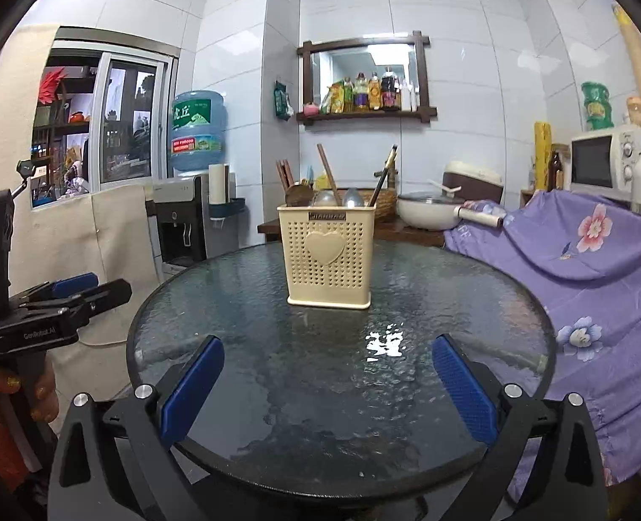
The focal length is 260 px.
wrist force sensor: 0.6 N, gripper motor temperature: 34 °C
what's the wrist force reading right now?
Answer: the wrist force sensor reads 0.6 N.
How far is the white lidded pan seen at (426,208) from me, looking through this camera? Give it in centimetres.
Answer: 89.0 centimeters
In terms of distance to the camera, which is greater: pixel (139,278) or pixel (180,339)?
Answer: pixel (139,278)
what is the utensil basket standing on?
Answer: a round, dark glass table
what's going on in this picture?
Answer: a gripper with blue pads is open over a round dark glass table that has a cream plastic basket of utensils on it, in a white-tiled kitchen.
